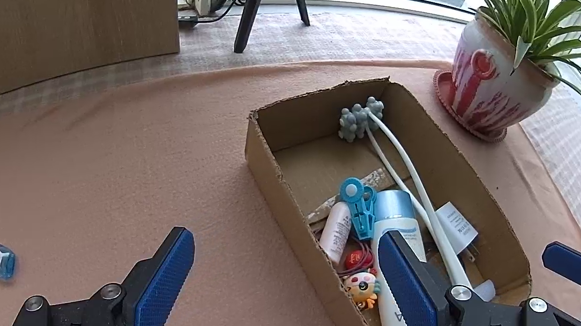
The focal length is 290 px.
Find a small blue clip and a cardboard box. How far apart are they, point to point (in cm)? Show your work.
Small blue clip: at (360, 197), depth ~ 23.0 cm
Cardboard box: at (297, 156), depth ~ 28.1 cm
Gap across the image ~ 5.9 cm
Depth gap = 28.1 - 23.0 = 5.1 cm
Distance = sqrt(gap across the image**2 + depth gap**2) = sqrt(5.9**2 + 5.1**2) = 7.8 cm
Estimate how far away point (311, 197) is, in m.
0.257
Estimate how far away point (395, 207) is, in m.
0.234
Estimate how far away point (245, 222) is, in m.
0.238
